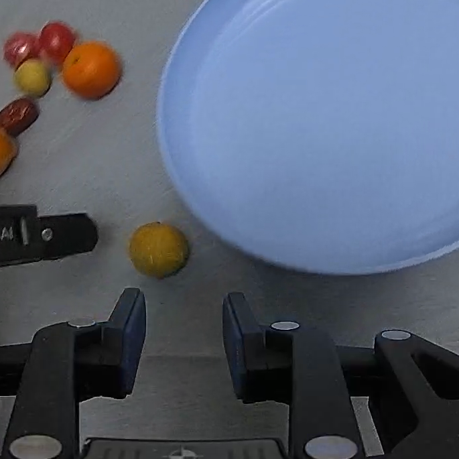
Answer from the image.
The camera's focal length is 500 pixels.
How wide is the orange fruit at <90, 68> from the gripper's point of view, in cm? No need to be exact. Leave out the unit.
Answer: 4
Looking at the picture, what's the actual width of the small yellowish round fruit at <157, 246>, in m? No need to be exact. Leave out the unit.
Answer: 0.03
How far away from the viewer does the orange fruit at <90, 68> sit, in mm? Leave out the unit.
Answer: 302
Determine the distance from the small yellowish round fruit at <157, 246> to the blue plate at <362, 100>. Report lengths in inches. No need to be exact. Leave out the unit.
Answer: 5
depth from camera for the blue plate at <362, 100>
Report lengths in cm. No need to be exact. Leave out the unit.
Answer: 23
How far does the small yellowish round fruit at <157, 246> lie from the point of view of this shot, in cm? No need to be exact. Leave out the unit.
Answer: 23
